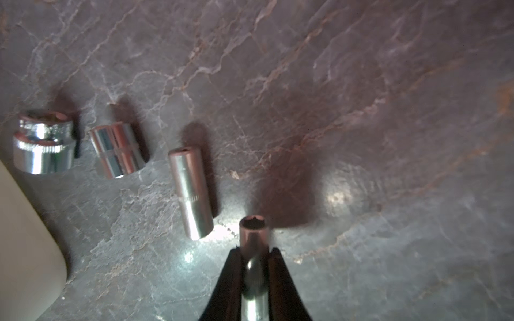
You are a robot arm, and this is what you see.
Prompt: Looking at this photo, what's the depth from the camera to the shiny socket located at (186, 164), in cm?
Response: 9.3

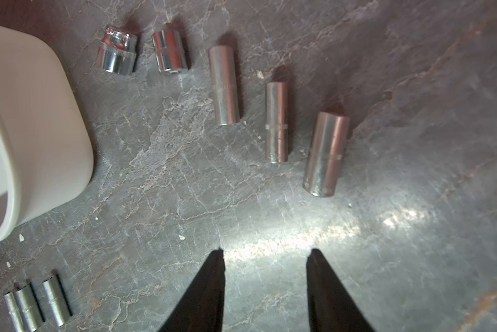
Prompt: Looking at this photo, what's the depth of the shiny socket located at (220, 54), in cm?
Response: 14.7

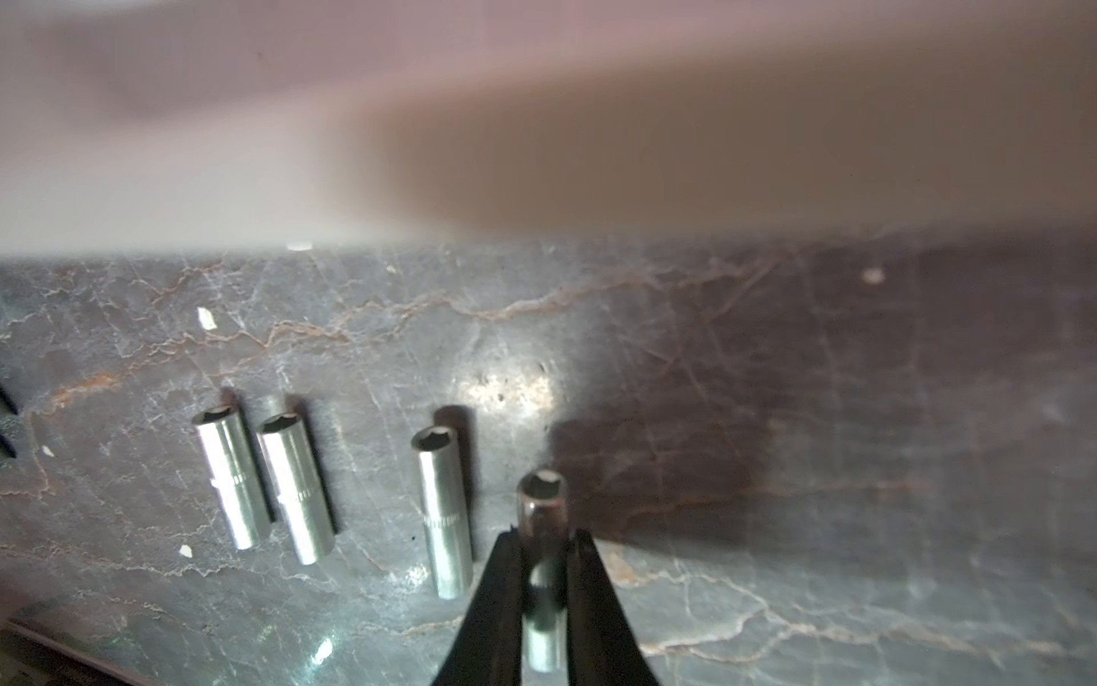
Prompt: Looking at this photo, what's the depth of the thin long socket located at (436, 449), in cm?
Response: 9.8

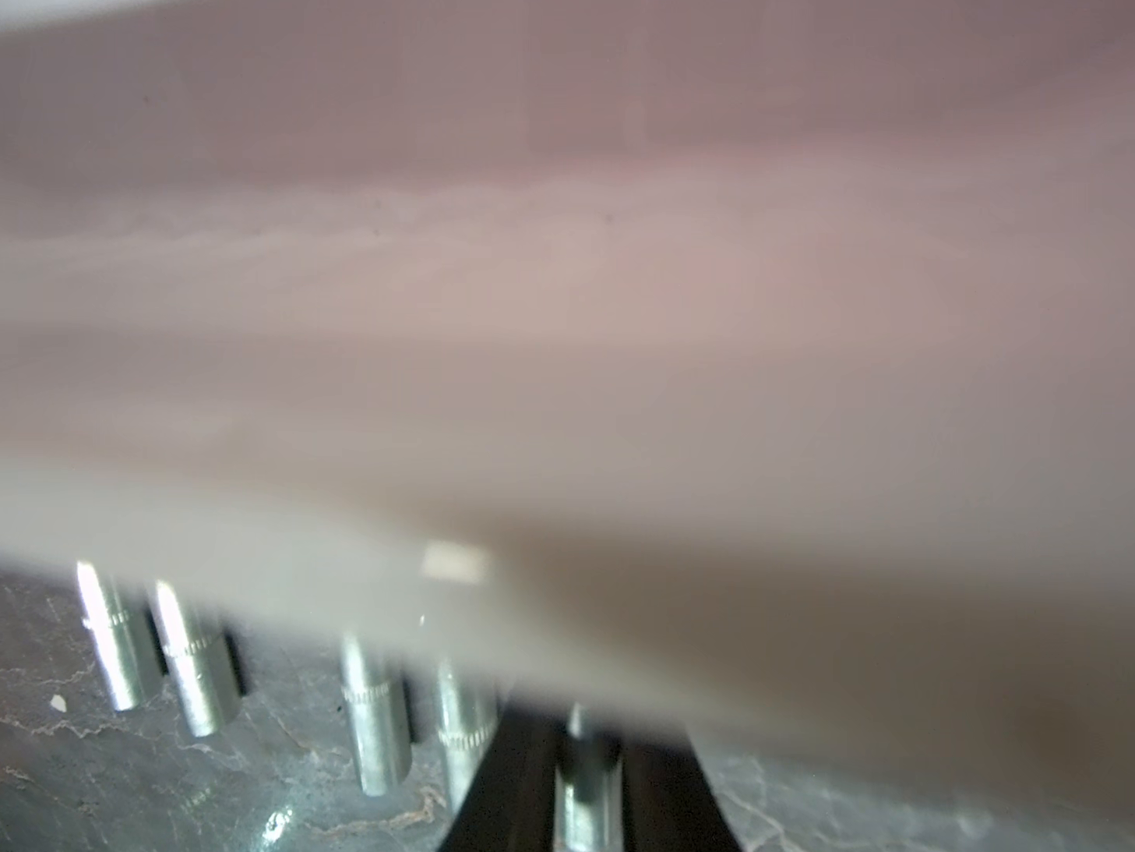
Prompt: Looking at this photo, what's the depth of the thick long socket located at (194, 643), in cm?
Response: 12.6

